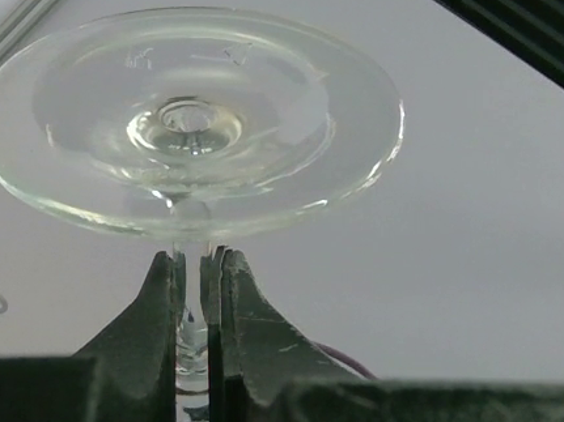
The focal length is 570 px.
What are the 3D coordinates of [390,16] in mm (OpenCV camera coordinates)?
(147, -270, 797)

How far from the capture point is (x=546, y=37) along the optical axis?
247.0 cm

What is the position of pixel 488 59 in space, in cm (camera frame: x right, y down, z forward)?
(27.1, -20.3, 78.6)

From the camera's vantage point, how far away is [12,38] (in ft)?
2.570

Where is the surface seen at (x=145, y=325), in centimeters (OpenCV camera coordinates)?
(-2.2, 1.9, 9.1)

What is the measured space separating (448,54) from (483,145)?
5.22 inches

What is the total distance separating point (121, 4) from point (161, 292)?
79.6 cm

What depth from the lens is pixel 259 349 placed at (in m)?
0.084

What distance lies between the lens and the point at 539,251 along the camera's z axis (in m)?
0.751

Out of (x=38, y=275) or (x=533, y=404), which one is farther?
(x=38, y=275)

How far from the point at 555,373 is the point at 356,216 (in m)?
0.297

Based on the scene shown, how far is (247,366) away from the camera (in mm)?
76

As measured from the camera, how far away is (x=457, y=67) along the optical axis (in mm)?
785

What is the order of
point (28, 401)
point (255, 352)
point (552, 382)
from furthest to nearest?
point (552, 382), point (255, 352), point (28, 401)

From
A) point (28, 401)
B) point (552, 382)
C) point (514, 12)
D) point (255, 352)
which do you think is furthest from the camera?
point (514, 12)

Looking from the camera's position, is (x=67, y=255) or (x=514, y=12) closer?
(x=67, y=255)

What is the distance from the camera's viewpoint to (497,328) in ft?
2.423

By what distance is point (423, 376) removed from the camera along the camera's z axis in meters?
0.731

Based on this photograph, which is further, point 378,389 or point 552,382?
point 552,382

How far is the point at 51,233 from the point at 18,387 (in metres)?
0.786

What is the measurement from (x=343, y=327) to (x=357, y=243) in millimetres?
108

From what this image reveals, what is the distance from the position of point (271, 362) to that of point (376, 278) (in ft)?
2.233

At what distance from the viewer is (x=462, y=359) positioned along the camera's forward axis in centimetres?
73.4
